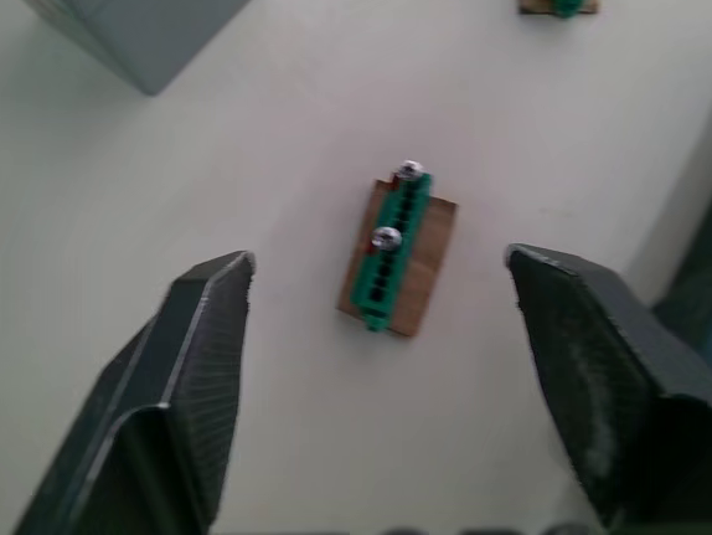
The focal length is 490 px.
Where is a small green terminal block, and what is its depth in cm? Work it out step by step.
Position in the image: (376, 289)
Edge pixels: (366, 322), (417, 163)
Span in pixels = √((417 − 366)² + (322 − 163)²) = 167 px
Real span ≈ 5.2 cm
Distance = focal length × real span ÷ span in pixels = 490 × 5.2 ÷ 167 = 15.3 cm
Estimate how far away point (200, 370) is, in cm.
6.7
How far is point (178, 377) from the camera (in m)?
0.06
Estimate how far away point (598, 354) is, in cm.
6.8
